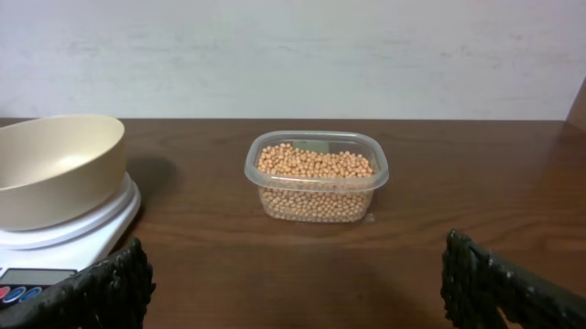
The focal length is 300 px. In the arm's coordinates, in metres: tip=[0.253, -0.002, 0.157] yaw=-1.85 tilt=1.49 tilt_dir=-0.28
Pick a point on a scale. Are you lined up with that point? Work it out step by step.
Scale: at (46, 252)
Spot straight below the gripper: below the picture
Error right in the picture ≈ -0.243 m
Error up in the picture ≈ 0.143 m
Picture right, in the arm's axes = (cos(yaw), sin(yaw)) = (cos(-1.85), sin(-1.85)) = (-0.276, -0.961)
Picture up, in the arm's axes = (-sin(yaw), cos(yaw)) = (0.961, -0.276)
Move = error right × picture right + error up × picture up = -0.243 × (-0.276, -0.961) + 0.143 × (0.961, -0.276) = (0.204, 0.194) m
New position = tip + move = (0.253, -0.002) + (0.204, 0.194) = (0.457, 0.192) m
Length of the move = √(0.204² + 0.194²) = 0.282 m
Lined up (within 0.02 m)? 0.282 ≥ 0.02, so no
